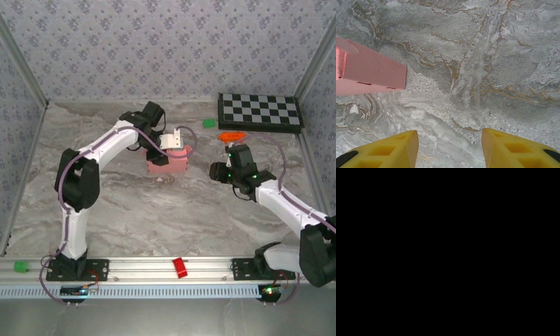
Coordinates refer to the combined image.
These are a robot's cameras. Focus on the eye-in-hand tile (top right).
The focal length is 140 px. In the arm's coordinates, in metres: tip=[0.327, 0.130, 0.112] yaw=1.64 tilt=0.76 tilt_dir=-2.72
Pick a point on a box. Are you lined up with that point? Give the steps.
Box: pixel (371, 72)
Where the gripper would land if lowered straight down: (472, 128)
Gap right in the image ≈ -0.104 m
Gap up in the image ≈ 0.067 m
Image right, in the arm's axes = (cos(yaw), sin(yaw)) = (cos(1.64), sin(1.64)) = (-0.069, 0.998)
Image up, in the arm's axes = (-sin(yaw), cos(yaw)) = (-0.998, -0.069)
Move = gap right · image right + gap up · image up = -0.104 · (-0.069, 0.998) + 0.067 · (-0.998, -0.069) = (-0.060, -0.108) m
Goal = tip + move = (0.327, 0.130) + (-0.060, -0.108) = (0.267, 0.022) m
Distance to move = √((-0.060)² + (-0.108)²) = 0.124 m
Lined up (within 0.02 m)? 0.124 ≥ 0.02, so no
